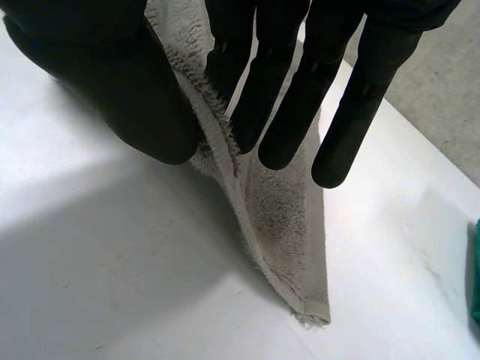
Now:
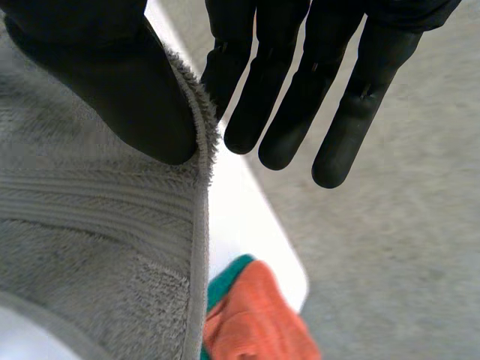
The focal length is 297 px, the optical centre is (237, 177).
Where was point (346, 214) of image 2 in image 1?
out of view
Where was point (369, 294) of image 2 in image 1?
out of view
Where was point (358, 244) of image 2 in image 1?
out of view
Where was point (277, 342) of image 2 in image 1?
out of view
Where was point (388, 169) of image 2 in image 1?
out of view
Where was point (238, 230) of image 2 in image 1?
[443, 189]
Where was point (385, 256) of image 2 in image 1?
out of view
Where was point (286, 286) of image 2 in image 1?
out of view
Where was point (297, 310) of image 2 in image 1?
out of view
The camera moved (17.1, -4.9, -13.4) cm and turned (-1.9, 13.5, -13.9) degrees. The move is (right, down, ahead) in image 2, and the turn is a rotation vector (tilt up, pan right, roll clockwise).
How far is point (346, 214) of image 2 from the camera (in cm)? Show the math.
Match in image 1: out of view, so can't triangulate
Depth by eye ~ 62.3 cm
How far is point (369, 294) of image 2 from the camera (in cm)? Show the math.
Match in image 1: out of view, so can't triangulate
Depth by eye ~ 65.3 cm
